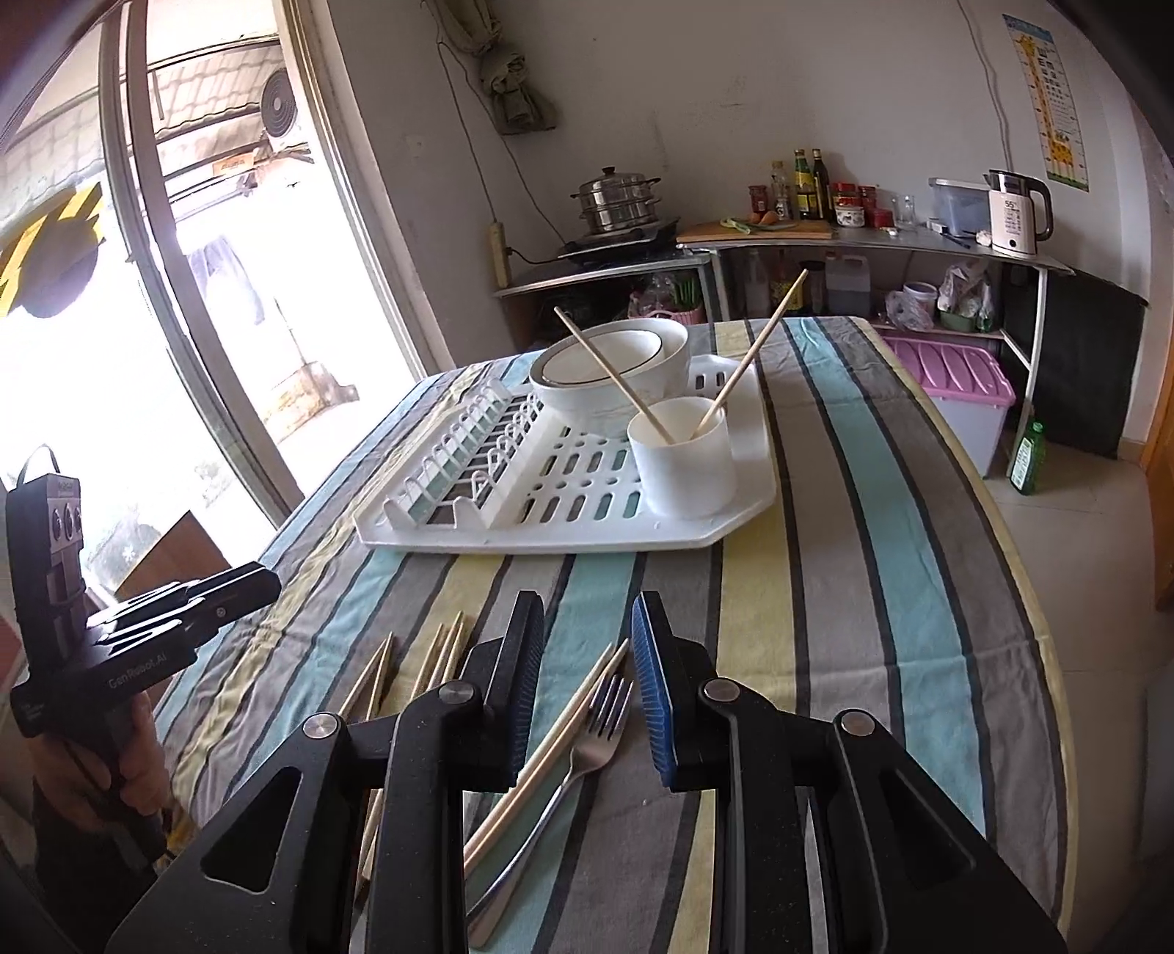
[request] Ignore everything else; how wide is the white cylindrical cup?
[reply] Close to 63 millimeters.
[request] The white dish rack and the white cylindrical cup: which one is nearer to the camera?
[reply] The nearer one is the white cylindrical cup.
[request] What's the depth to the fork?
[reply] 208 millimeters, roughly.
